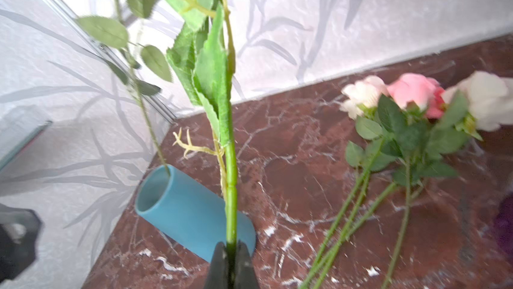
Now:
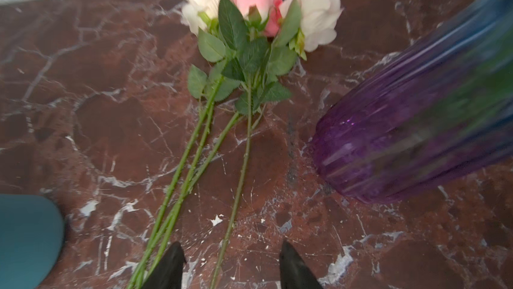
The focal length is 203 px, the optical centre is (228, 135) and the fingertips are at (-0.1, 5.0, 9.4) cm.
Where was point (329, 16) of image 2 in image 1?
[509, 100]
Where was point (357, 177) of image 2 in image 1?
out of view
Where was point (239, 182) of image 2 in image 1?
[397, 244]
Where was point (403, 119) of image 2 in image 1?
out of view
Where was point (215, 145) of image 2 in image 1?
[371, 207]
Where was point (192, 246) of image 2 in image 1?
[348, 285]
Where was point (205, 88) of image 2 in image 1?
[362, 159]
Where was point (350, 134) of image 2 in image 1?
out of view
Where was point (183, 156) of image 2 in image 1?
[341, 210]
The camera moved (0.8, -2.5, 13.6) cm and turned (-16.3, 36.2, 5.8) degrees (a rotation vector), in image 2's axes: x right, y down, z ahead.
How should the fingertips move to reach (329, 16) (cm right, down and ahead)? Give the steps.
Same point in image 1: (509, 100)
Lens distortion: small, but non-square pixels can throw off triangulation
Estimated depth ≈ 24.1 cm
Right of the camera ≈ 12.0 cm
Down from the camera ≈ -13.2 cm
Offset = (right, down, depth) - fingertips = (12.0, -13.2, 24.1) - (-0.1, 5.0, 9.4) = (12.1, -18.2, 14.7) cm
Would the fingertips close on that exact spot? no
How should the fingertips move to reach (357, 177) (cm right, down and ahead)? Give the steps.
Same point in image 1: out of view, so can't triangulate
Estimated depth ≈ 18.5 cm
Right of the camera ≈ 11.8 cm
Down from the camera ≈ 3.6 cm
Offset = (right, down, depth) - fingertips = (11.8, 3.6, 18.5) - (-0.1, 5.0, 9.4) = (11.9, -1.4, 9.1) cm
Would the fingertips close on that exact spot? no
